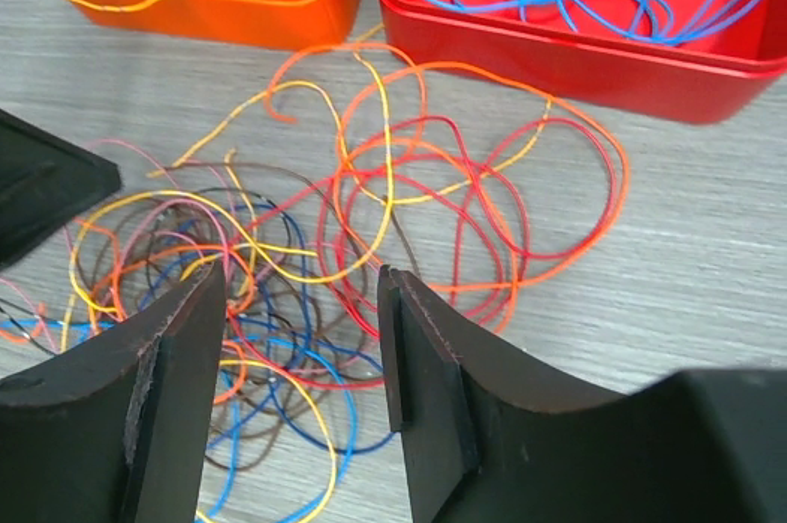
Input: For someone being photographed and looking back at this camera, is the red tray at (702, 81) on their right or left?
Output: left
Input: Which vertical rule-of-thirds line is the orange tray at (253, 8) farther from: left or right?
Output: right
